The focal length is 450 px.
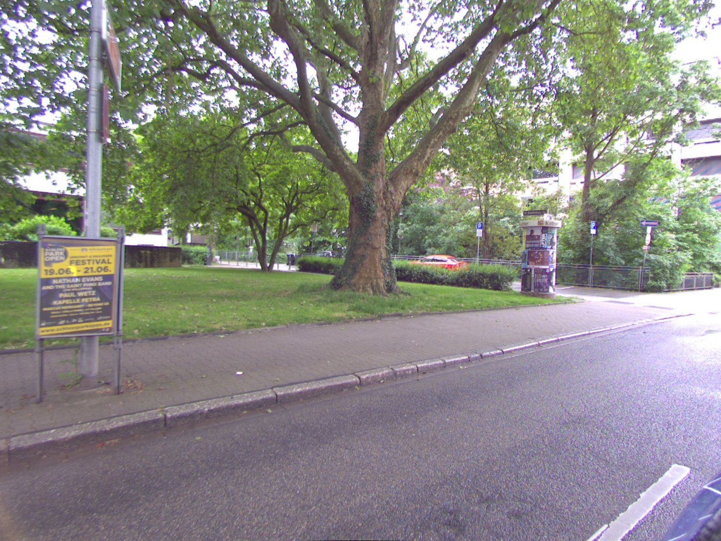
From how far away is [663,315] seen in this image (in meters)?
13.2

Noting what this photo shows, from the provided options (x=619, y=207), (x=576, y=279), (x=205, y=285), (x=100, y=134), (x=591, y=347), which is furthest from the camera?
(x=576, y=279)

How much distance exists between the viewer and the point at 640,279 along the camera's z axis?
2280cm

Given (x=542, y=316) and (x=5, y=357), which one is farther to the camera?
(x=542, y=316)

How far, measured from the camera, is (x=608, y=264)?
24700mm

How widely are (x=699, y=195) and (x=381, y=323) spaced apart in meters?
29.1

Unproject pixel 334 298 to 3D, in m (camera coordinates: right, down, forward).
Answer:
(-0.66, 0.67, 11.02)

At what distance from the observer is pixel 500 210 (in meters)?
34.6

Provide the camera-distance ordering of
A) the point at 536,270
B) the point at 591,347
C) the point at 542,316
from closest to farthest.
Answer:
the point at 591,347 < the point at 542,316 < the point at 536,270

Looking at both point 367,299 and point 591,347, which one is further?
point 367,299

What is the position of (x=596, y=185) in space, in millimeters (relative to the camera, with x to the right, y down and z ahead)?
(14564, -5030, 27629)

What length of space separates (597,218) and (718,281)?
10.3 metres

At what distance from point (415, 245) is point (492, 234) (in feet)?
19.7

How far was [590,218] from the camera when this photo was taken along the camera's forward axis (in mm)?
25660

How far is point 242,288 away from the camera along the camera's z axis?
14285 mm

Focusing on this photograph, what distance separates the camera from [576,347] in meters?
8.30

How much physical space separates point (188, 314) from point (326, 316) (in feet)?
8.80

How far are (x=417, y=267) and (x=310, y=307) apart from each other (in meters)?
14.4

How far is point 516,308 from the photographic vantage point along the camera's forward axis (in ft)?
43.1

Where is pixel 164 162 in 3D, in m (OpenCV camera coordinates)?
(-8.57, -4.55, 19.39)

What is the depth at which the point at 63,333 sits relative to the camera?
422 centimetres

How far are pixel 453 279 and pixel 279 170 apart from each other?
411 inches

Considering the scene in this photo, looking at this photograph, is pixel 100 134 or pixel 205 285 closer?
pixel 100 134
